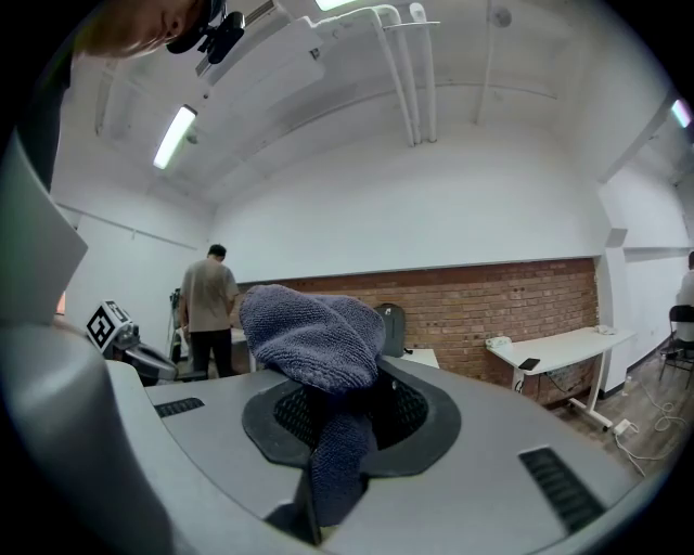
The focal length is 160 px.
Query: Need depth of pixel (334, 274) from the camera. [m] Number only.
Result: 1.469
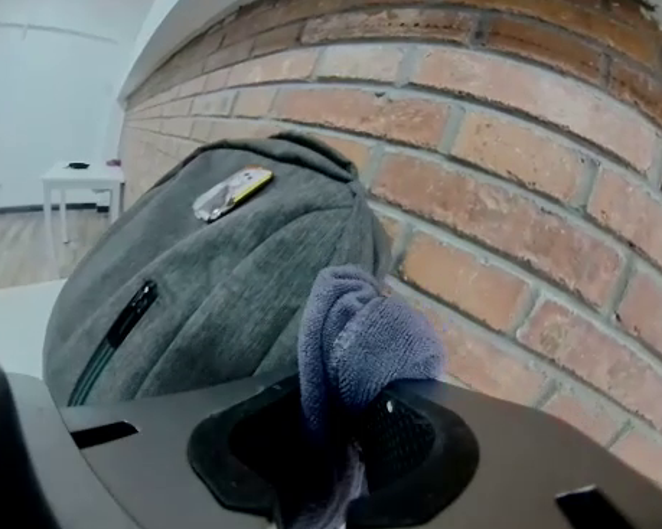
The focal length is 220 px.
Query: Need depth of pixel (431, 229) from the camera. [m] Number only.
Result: 0.171
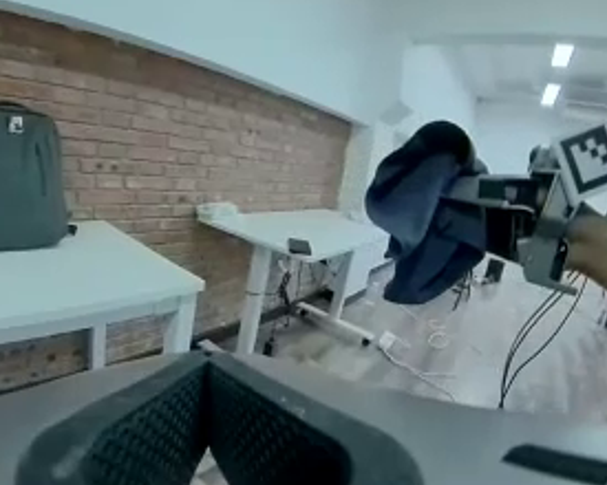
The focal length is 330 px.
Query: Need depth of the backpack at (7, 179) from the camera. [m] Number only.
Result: 0.570
